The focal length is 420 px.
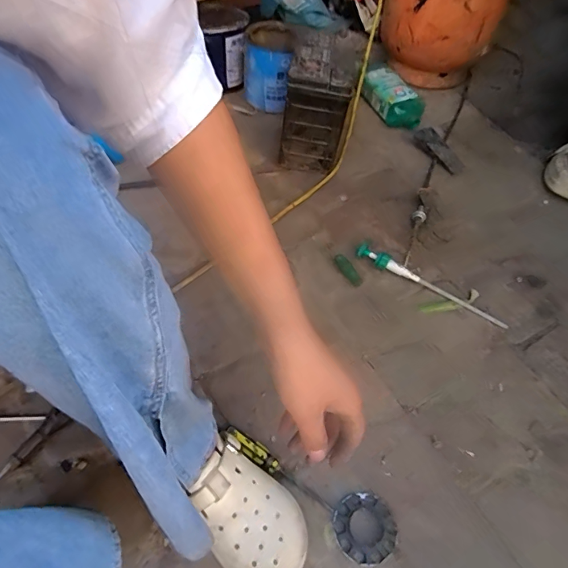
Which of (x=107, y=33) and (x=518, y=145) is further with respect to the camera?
(x=518, y=145)

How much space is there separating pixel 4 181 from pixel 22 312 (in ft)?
0.23

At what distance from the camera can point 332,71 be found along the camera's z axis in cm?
80.4

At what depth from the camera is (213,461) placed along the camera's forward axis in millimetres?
482

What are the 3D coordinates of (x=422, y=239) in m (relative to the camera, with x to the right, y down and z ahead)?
(0.276, -0.088, 0.842)

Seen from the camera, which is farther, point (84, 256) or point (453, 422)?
point (453, 422)

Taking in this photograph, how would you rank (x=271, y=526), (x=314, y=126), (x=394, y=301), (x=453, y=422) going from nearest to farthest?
1. (x=271, y=526)
2. (x=453, y=422)
3. (x=394, y=301)
4. (x=314, y=126)

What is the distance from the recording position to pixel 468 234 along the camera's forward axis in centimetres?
87.5

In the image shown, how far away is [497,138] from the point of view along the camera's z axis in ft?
3.59

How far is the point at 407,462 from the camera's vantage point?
57.3cm

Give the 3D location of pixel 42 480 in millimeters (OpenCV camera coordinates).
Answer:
(-316, 257, 551)

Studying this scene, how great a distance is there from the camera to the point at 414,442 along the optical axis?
23.39 inches

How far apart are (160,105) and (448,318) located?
0.61 metres

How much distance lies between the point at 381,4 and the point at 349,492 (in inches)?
48.16

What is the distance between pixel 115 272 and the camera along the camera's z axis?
0.23 meters

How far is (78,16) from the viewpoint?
22.4 centimetres

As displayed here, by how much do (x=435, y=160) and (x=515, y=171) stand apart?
198mm

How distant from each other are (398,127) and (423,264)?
455 mm

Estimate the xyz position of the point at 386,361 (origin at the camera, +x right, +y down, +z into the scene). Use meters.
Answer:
(0.165, 0.125, 0.675)

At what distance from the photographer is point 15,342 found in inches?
9.05

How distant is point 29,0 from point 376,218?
739 millimetres

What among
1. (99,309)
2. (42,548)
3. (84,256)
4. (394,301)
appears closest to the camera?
(84,256)

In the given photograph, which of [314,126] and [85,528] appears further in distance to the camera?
[314,126]
